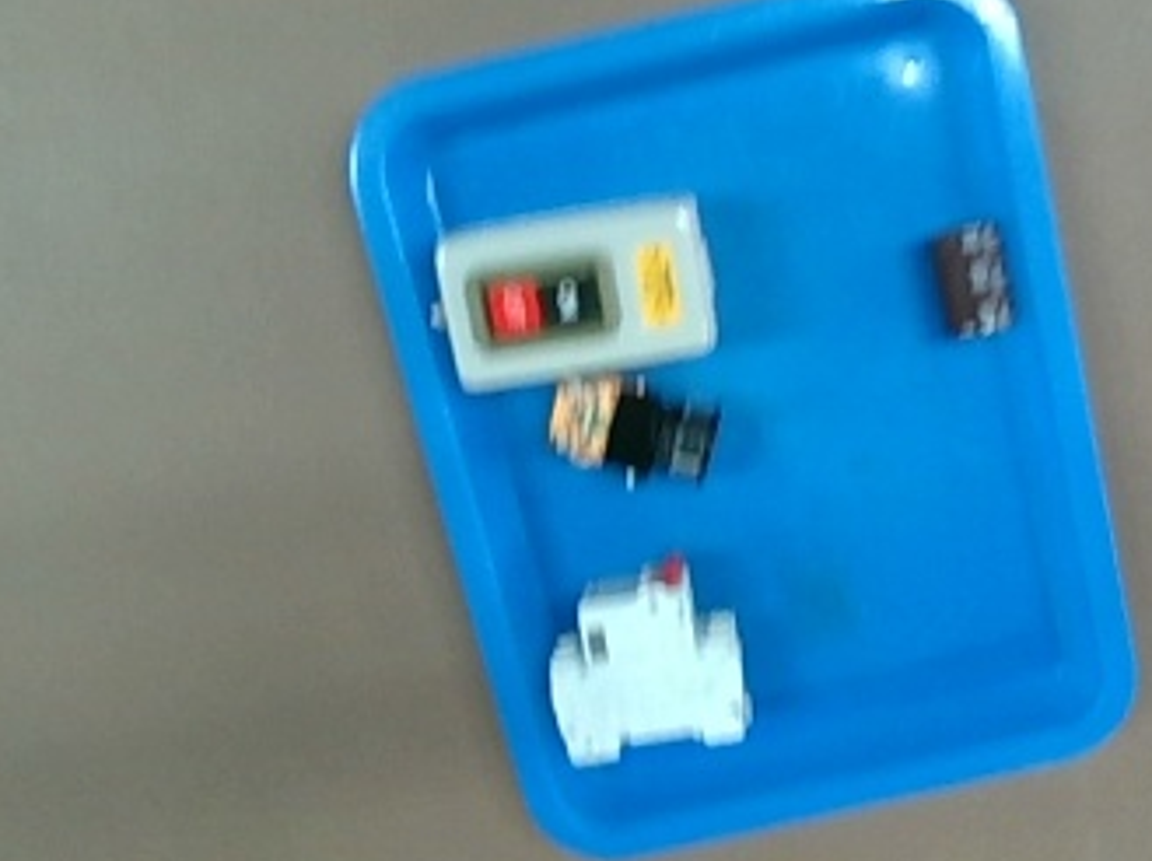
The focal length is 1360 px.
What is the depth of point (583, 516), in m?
0.578
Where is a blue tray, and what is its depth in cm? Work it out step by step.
Location: (901, 526)
Endpoints: (665, 22), (851, 805)
Span in the image = sqrt((851 - 665)^2 + (805 - 22)^2) = 805 px
Physical span ≈ 32.7 cm
Depth = focal length * physical span / span in the image = 1360 * 32.7 / 805 = 55.2 cm
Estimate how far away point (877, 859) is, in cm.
61.6
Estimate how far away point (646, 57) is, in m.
0.517
